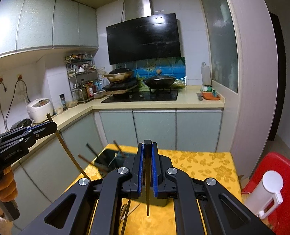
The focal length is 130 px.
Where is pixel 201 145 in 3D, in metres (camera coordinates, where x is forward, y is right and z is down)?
(1.024, 0.507, 0.254)

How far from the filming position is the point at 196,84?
135.0cm

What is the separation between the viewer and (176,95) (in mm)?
1121

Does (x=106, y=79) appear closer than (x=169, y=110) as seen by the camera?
No

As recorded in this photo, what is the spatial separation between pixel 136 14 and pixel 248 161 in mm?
1847

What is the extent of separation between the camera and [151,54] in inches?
48.56

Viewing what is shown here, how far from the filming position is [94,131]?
123.9 cm

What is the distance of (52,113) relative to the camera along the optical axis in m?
1.013

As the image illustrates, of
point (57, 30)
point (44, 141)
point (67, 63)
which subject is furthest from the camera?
point (67, 63)

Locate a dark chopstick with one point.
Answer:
(148, 182)

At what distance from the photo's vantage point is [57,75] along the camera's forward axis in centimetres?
107.8

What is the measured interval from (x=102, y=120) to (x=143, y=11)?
134.1 cm

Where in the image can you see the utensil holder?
(108,159)

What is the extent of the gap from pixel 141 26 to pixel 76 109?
1.118m

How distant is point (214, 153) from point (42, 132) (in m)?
0.625

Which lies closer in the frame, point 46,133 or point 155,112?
point 46,133

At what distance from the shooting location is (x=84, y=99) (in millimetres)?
1301

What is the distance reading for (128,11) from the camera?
3.566 ft

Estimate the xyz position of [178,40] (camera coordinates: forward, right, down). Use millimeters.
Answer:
(1085, 348, -810)
